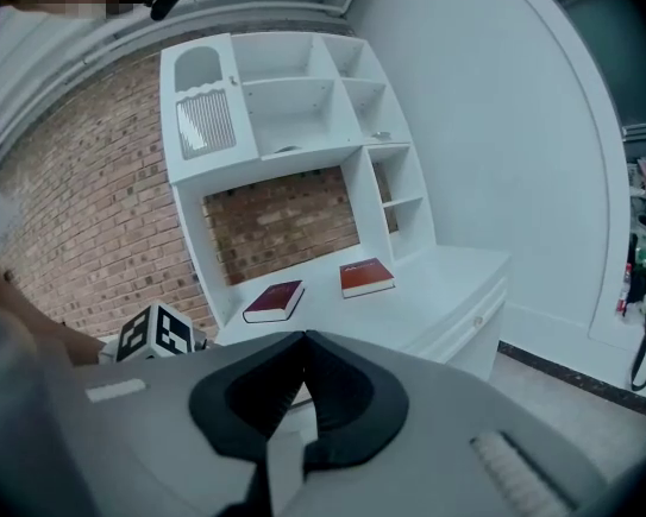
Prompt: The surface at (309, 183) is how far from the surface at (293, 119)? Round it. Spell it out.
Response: thirty-four centimetres

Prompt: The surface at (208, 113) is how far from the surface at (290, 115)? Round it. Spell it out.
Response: forty-four centimetres

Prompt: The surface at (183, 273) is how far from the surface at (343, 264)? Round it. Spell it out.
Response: seventy-nine centimetres

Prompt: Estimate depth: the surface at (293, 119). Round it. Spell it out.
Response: seventy-three centimetres

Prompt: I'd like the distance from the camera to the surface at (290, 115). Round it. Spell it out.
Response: seventy-two centimetres

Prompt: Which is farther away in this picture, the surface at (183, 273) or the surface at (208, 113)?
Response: the surface at (183, 273)

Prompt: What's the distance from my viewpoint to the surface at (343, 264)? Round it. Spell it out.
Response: eighty-nine centimetres

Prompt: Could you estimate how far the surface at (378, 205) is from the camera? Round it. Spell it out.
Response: sixty-nine centimetres

